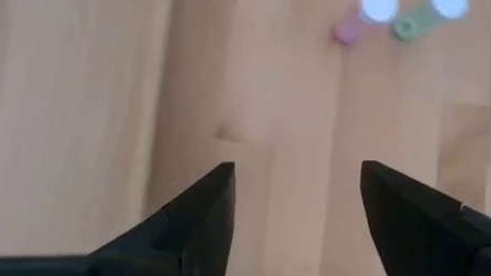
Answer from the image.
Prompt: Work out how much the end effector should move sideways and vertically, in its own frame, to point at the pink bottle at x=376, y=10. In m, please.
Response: The gripper should go 0.064 m to the right and 0.042 m up.

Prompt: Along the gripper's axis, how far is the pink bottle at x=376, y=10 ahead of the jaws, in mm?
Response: About 153 mm along the axis.

